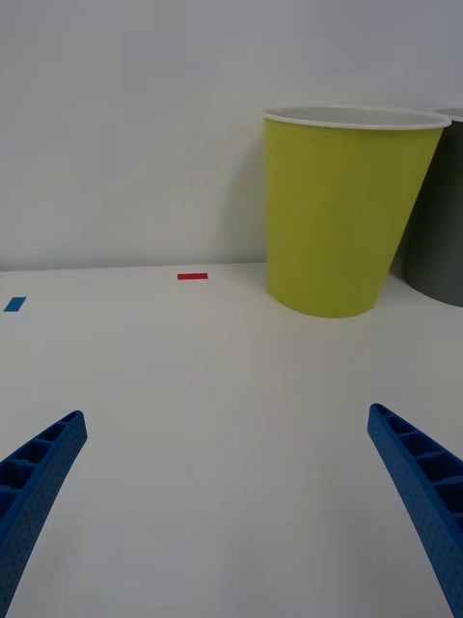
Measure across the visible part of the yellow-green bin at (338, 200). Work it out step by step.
Physical span: about 28.0 cm
Opposite edges: (357, 107), (357, 314)
Apparent span = 314 - 107 = 207 px
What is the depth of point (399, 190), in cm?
39.4
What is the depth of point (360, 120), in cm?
51.0
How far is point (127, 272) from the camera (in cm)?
59.7
